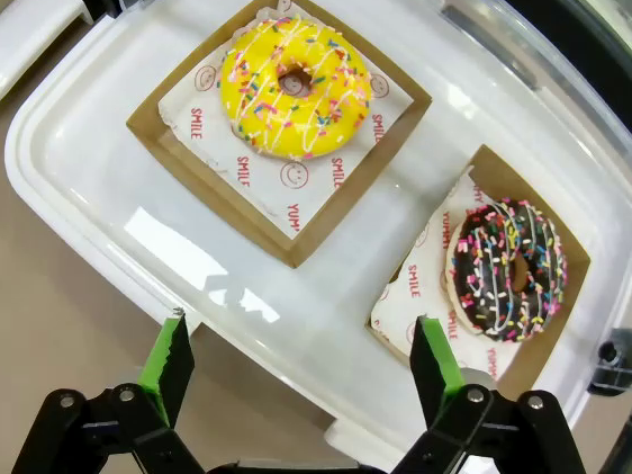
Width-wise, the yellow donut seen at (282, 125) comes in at 9.0 centimeters.
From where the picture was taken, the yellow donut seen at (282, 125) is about 22.5 centimeters away.
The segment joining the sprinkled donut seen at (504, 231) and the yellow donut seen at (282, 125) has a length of 14.8 centimeters.
